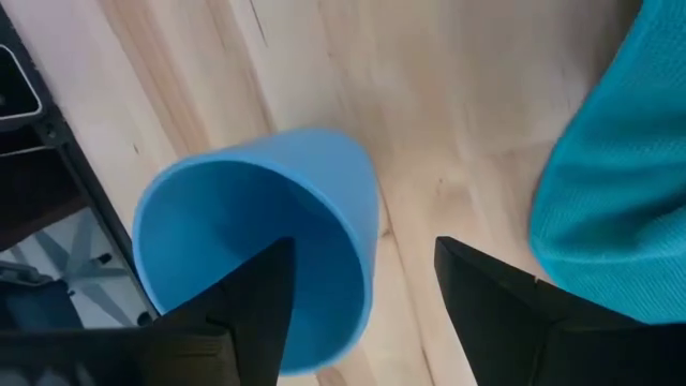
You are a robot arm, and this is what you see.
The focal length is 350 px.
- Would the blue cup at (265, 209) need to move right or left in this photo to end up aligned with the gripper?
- right
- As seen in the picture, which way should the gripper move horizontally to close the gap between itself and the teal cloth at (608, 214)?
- right
